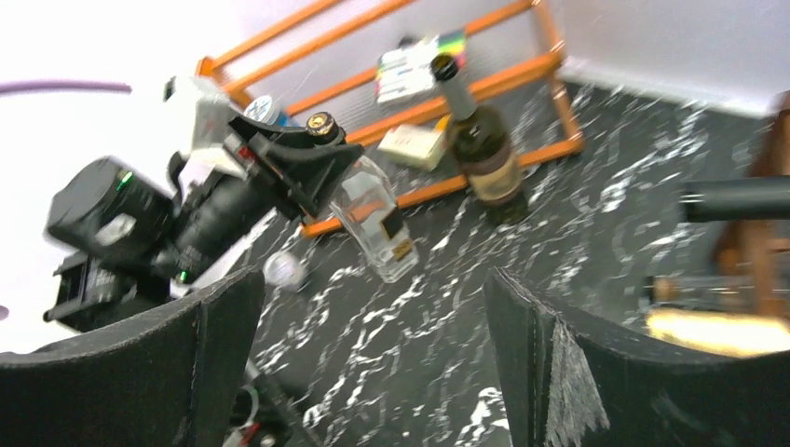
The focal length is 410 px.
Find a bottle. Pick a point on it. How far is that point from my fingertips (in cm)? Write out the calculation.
Where the fingertips would meet: pixel (374, 275), depth ≈ 14.9 cm
Bottle: pixel (478, 135), depth ≈ 45.2 cm
Forward = object depth − fingertip depth = 45.2 − 14.9 = 30.3 cm
Right of the fingertips ≈ 10.0 cm
Down from the fingertips ≈ -12.1 cm
Distance = √(forward² + right² + down²) = √(30.3² + 10.0² + (-12.1)²) = 34.1 cm
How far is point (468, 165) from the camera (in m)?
0.483
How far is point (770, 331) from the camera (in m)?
0.212
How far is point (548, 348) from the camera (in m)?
0.093
